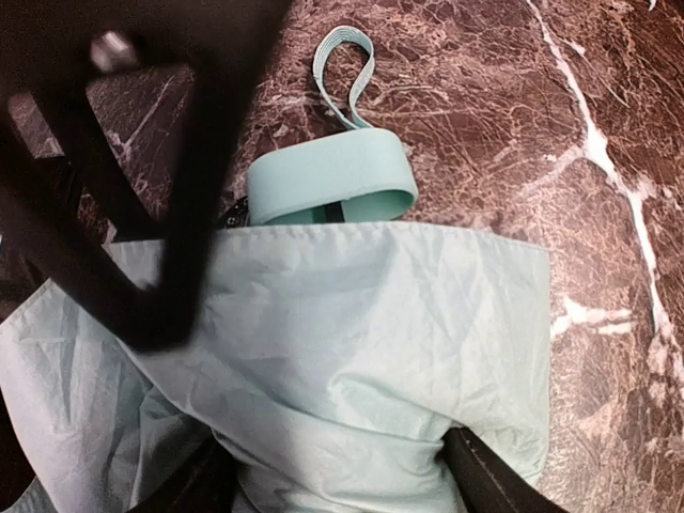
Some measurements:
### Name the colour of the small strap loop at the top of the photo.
The strap loop is a pale mint green.

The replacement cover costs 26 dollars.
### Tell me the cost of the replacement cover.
The replacement cover costs 26 dollars.

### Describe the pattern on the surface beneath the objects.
It has a marble-like pattern with white veins and a web of fine lines.

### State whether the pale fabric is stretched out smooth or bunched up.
The pale fabric is bunched up, with creases and folds.

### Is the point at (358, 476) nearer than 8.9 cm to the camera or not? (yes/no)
Yes.

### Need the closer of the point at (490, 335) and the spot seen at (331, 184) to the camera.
The point at (490, 335).

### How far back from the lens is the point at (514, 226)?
Approximately 11.8 cm.

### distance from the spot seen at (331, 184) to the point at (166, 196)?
Approximately 8.8 cm.

